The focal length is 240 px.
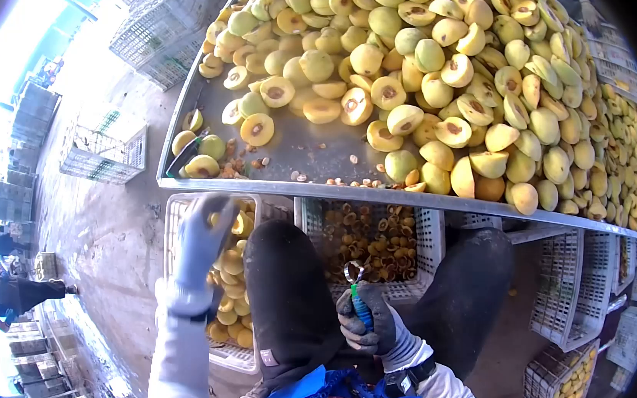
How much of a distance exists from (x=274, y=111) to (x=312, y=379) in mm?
510

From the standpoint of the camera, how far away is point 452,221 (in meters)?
0.70

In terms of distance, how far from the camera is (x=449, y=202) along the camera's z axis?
0.33 m

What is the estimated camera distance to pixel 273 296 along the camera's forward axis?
15.93 inches

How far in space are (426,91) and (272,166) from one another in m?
0.33

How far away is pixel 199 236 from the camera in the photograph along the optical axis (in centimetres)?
28.7

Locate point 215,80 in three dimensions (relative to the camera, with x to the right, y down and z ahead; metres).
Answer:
(-0.278, -0.333, 0.544)

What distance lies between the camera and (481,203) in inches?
12.48

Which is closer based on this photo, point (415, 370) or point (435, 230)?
point (415, 370)

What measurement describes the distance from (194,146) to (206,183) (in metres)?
0.10

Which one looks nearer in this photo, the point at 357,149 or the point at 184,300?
the point at 184,300

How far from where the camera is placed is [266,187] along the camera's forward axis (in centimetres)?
39.0

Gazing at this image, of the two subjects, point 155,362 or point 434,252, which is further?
point 434,252

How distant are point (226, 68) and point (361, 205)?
61.3cm

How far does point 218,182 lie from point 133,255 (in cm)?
107.9

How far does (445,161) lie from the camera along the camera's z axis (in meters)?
0.34

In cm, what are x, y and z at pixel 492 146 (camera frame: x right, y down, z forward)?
(29.1, -9.3, 30.7)

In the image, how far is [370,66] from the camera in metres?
0.38

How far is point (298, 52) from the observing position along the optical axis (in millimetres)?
444

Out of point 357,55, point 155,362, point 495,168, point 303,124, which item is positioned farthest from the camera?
point 303,124

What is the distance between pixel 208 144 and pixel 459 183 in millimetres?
487

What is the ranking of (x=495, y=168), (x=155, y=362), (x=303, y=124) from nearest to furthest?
(x=155, y=362), (x=495, y=168), (x=303, y=124)

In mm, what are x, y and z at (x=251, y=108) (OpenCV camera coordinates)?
(-136, -191, 449)
